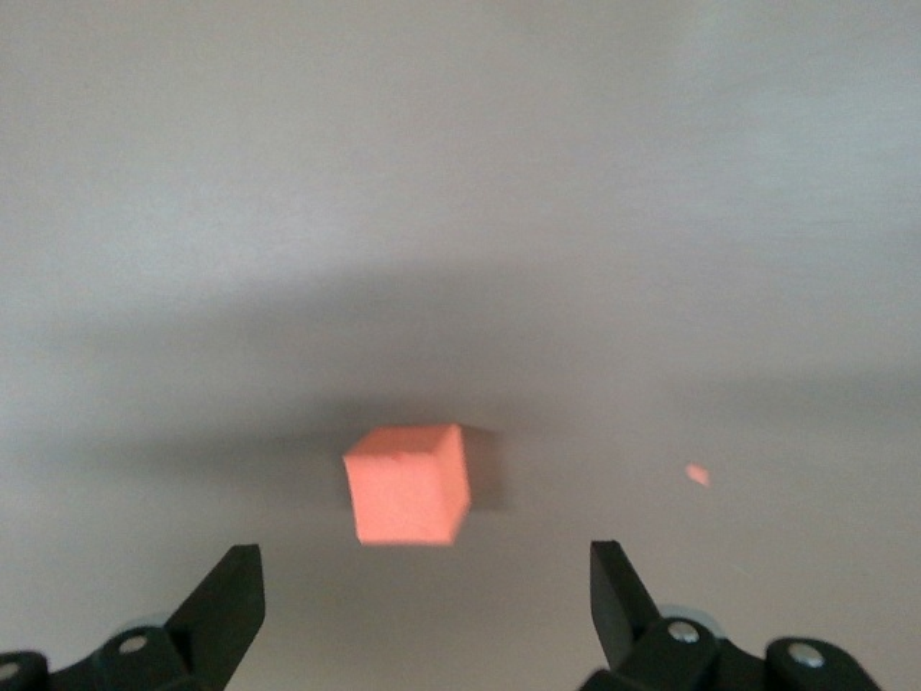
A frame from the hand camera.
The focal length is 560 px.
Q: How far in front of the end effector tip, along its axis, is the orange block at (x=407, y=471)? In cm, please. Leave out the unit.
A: 16.8
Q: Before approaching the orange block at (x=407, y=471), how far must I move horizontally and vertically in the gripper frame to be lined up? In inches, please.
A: left by 0.8, down by 1.3
